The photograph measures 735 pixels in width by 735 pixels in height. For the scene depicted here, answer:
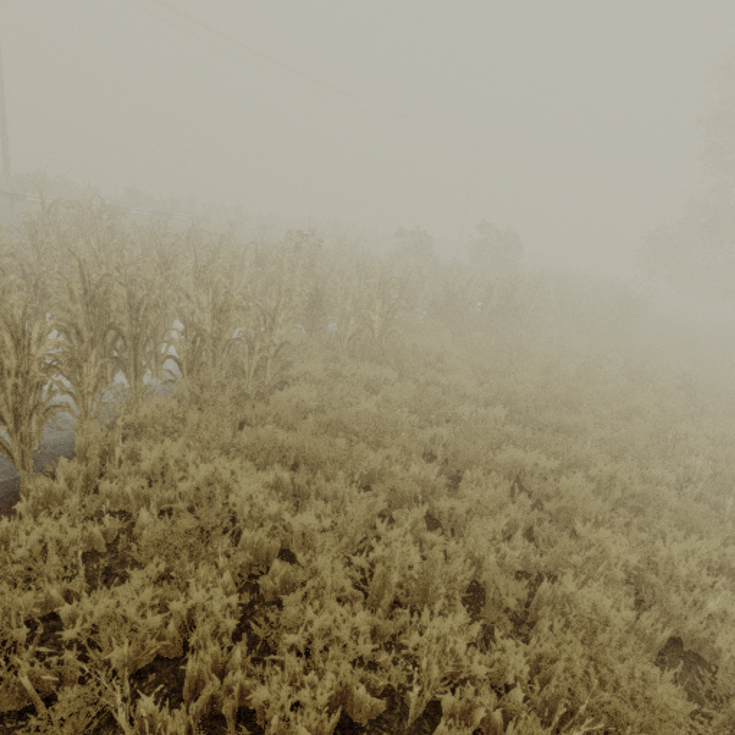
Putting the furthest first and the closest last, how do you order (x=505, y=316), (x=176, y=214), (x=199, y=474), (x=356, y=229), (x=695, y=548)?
(x=356, y=229) > (x=176, y=214) > (x=505, y=316) > (x=695, y=548) > (x=199, y=474)

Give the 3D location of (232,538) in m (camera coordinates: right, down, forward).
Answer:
(-1.28, 1.64, 4.47)

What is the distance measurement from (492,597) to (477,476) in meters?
2.04

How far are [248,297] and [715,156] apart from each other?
25.8 m

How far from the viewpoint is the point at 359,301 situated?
35.5 feet

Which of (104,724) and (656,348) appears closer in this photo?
(104,724)

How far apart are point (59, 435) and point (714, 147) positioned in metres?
29.7

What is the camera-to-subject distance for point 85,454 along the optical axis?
505 cm

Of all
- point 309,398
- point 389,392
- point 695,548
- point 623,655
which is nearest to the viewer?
point 623,655

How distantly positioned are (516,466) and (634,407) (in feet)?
14.1

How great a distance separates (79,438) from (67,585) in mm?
1902

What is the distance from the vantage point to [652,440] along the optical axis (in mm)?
7771

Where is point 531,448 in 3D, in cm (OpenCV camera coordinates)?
(232, 115, 644)

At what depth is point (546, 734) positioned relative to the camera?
9.62 feet

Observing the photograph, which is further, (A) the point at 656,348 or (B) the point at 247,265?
(A) the point at 656,348

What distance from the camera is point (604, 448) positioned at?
7049mm

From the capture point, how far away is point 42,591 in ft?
11.6

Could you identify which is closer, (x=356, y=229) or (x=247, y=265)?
(x=247, y=265)

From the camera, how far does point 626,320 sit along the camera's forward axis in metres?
18.1

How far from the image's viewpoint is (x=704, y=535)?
4.96 m

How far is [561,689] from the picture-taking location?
3088mm
